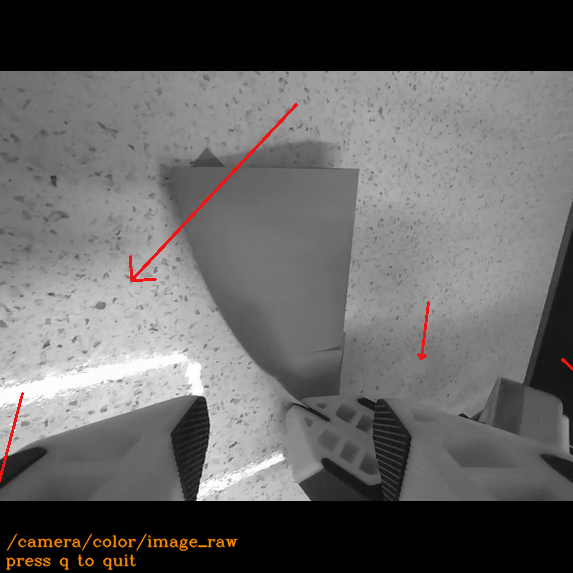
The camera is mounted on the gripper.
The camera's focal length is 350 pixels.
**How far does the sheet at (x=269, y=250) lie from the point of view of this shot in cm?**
I'd estimate 17.4 centimetres.

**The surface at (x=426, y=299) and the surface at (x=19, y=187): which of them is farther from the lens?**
It would be the surface at (x=426, y=299).

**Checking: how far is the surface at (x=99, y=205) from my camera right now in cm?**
It's about 13.0 centimetres away.

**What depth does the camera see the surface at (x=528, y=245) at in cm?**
About 39.5 centimetres from the camera.

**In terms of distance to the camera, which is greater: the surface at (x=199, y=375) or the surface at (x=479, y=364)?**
The surface at (x=479, y=364) is the farther one.

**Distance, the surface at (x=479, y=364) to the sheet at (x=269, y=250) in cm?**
Looks like 33.2 centimetres.

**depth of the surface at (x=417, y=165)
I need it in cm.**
23.9 centimetres, roughly.

